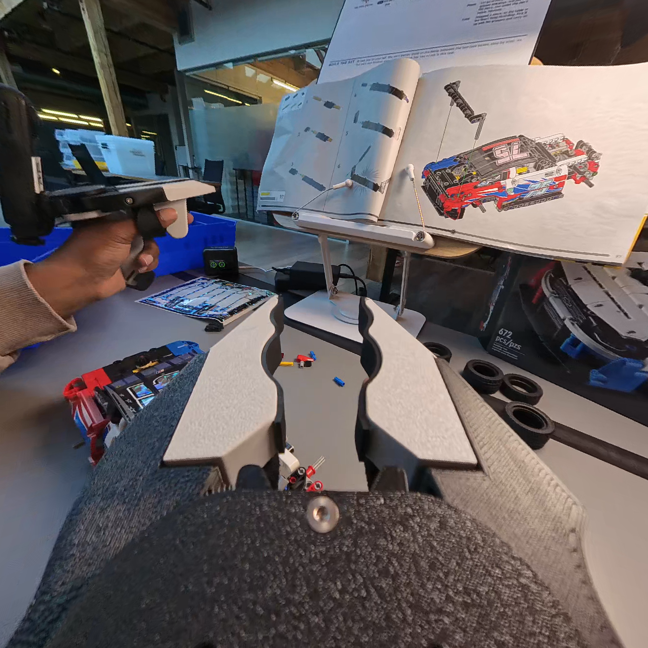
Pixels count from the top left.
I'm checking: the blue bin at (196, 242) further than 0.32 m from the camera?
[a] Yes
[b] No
a
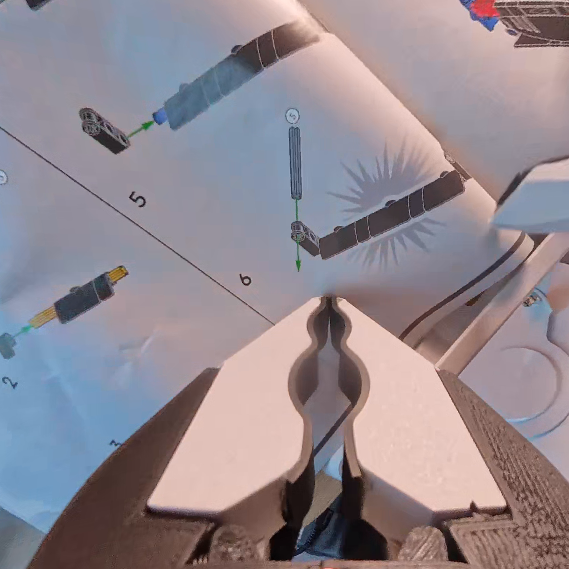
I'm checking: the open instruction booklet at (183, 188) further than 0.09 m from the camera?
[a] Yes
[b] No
a
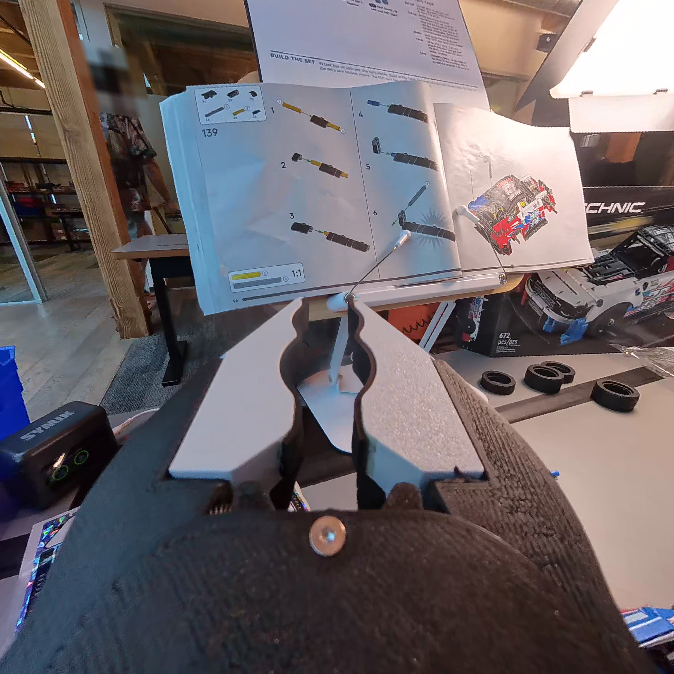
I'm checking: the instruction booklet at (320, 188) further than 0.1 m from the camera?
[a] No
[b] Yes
b
